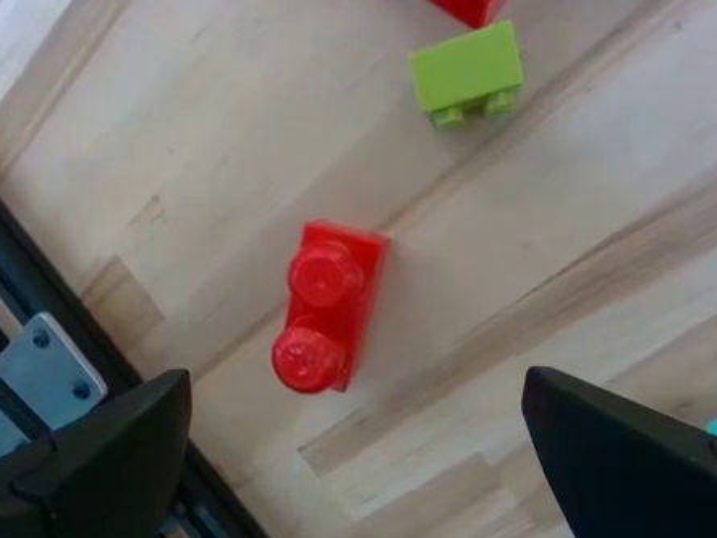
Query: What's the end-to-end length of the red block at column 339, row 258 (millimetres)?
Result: 63 millimetres
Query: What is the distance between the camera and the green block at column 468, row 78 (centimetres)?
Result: 16.1 centimetres
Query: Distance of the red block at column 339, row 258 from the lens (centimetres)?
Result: 18.1 centimetres
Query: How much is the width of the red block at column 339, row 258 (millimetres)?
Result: 31 millimetres
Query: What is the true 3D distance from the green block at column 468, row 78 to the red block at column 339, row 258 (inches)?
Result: 2.7 inches
